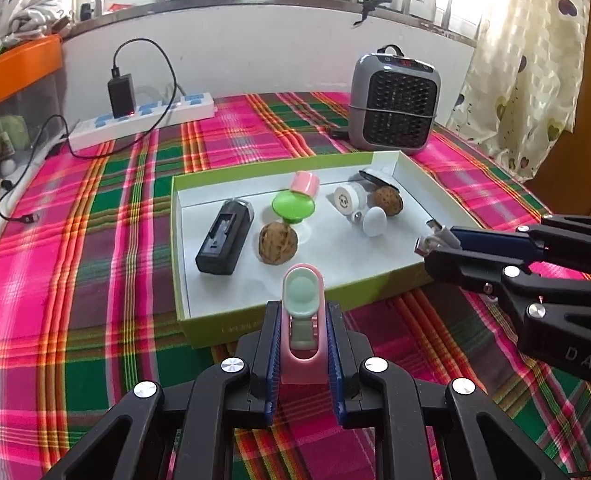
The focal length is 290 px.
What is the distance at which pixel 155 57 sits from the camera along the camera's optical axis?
17.40 inches

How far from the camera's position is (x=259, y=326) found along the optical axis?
0.529 ft

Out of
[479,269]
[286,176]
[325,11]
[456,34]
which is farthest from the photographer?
[456,34]

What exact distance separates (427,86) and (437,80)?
2.0 cm

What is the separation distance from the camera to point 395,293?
194 millimetres

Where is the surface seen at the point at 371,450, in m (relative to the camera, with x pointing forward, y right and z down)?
(0.123, 0.041, 0.117)

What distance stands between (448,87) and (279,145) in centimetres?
63.2

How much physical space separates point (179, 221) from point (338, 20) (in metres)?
0.557

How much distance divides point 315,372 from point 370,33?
685 mm

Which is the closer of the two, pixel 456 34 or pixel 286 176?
pixel 286 176

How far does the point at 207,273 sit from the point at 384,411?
0.166m

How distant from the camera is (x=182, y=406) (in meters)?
0.064

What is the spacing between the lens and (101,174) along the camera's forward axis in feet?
0.965

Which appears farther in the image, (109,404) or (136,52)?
(136,52)

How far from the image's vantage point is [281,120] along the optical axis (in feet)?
1.385

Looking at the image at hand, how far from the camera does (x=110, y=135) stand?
360 mm

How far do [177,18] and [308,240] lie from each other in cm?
52.6

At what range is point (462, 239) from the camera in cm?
13.9

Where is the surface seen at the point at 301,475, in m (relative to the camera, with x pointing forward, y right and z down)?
(0.113, 0.002, 0.124)

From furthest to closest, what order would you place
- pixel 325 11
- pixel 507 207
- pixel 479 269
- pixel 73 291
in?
pixel 325 11, pixel 507 207, pixel 73 291, pixel 479 269

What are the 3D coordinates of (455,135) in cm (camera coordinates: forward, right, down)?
(46.8, 30.9, -20.4)

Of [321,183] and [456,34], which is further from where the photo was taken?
[456,34]

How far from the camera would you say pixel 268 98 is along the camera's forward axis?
504 millimetres
